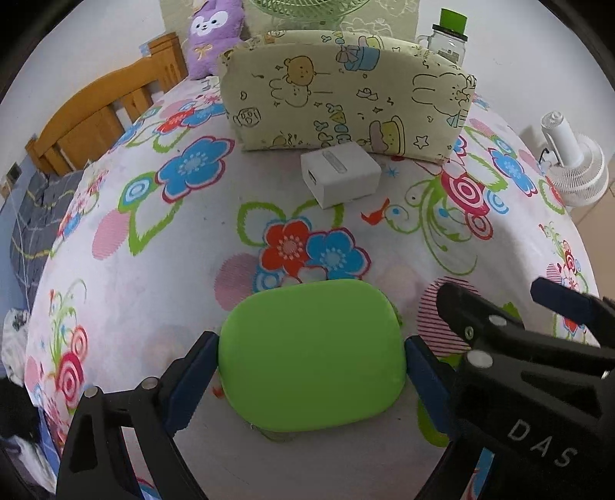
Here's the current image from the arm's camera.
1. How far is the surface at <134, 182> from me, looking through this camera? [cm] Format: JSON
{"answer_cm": 19.1}
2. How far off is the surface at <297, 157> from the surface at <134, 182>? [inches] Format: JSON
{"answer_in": 7.1}
